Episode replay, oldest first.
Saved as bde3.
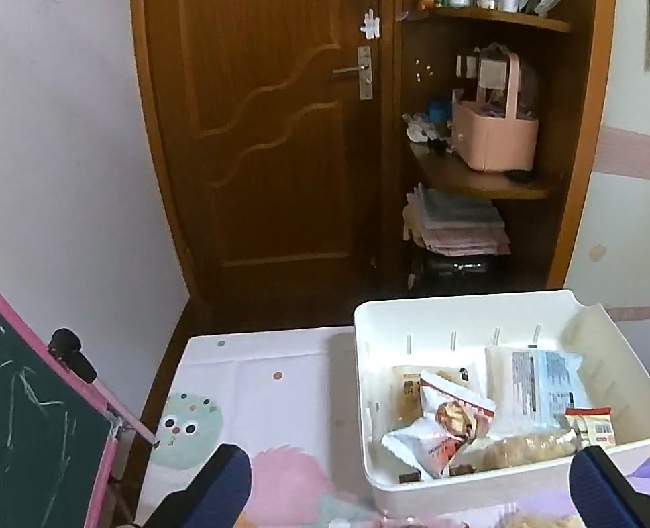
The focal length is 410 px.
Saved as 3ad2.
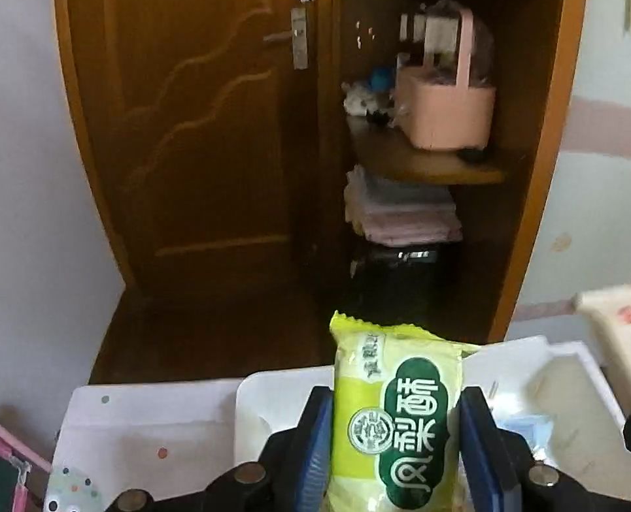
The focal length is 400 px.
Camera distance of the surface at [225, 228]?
Approximately 57.2 in.
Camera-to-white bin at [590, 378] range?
Approximately 11.1 in.
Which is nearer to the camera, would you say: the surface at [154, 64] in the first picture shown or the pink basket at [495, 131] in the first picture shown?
The pink basket at [495, 131] in the first picture shown.
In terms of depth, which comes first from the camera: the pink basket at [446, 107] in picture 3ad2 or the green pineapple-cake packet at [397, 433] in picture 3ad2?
The green pineapple-cake packet.
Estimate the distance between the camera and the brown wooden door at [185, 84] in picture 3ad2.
Approximately 45.1 in.
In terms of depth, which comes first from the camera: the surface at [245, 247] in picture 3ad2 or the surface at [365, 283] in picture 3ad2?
The surface at [365, 283] in picture 3ad2.
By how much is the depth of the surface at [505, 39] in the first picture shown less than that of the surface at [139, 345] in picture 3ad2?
15.0 in.
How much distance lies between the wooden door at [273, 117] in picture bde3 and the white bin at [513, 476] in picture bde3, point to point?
Approximately 52.9 in.
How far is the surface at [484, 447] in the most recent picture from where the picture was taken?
Approximately 3.0 in.
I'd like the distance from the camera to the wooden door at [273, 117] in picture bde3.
Approximately 54.3 in.
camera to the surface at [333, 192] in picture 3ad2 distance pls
Approximately 53.6 in.
